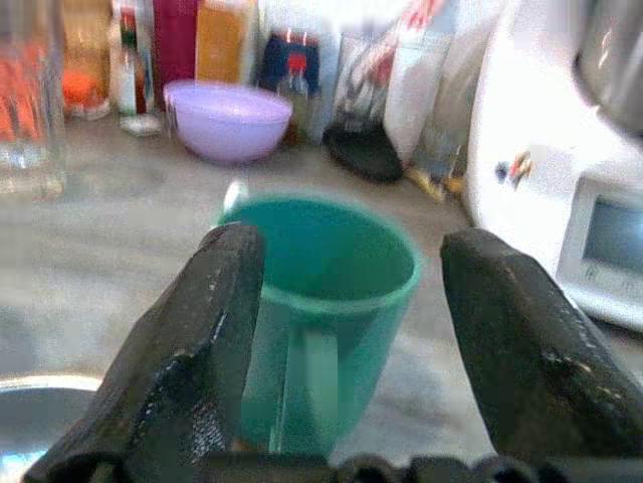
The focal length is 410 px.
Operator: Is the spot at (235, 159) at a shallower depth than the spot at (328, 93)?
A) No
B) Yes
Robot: B)
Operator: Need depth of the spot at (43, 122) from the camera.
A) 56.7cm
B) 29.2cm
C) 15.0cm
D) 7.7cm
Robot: B)
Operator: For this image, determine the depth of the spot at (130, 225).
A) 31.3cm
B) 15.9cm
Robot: A)
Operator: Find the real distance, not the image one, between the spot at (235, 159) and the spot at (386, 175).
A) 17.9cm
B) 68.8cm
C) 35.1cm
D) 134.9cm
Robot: A)
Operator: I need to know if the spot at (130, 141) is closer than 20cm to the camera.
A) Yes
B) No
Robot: B)
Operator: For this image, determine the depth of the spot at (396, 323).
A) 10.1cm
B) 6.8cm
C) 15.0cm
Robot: C)
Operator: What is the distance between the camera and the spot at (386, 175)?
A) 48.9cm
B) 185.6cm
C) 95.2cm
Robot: A)
